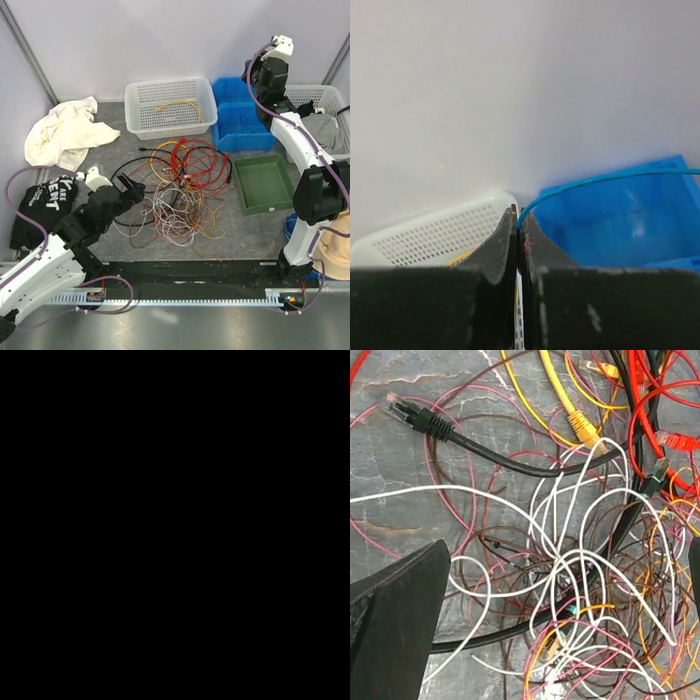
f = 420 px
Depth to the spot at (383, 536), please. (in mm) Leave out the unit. 262
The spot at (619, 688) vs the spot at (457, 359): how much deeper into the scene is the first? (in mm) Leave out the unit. 62
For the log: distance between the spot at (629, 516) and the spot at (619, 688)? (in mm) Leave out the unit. 143
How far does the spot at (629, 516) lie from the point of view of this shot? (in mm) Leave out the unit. 321
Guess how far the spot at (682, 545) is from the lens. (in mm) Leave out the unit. 379
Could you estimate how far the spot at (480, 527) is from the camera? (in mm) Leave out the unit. 289
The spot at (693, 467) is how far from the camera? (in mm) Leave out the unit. 394
